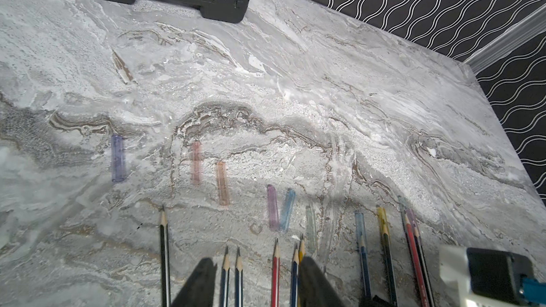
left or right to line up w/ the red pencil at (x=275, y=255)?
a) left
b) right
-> b
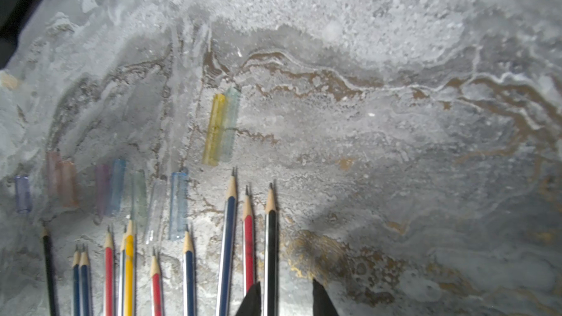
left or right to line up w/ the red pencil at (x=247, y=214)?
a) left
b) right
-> a
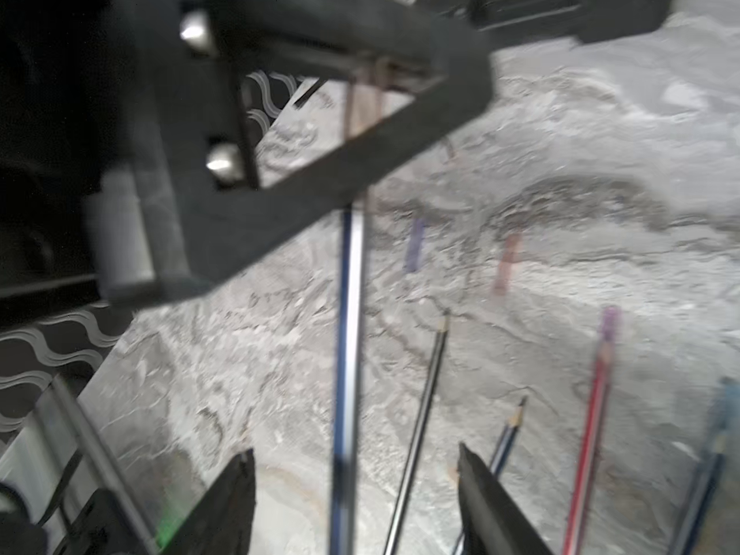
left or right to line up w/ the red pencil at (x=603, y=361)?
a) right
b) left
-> a
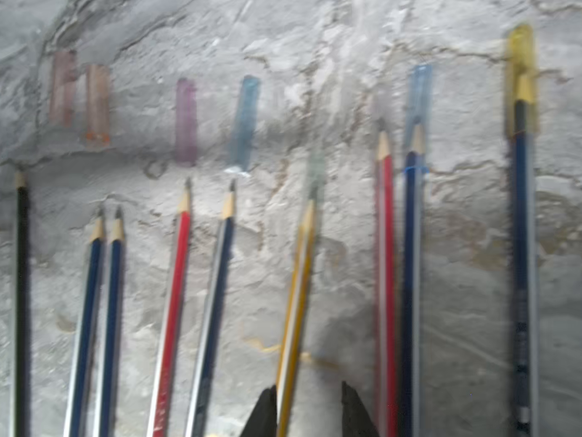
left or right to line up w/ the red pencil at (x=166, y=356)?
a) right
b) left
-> b
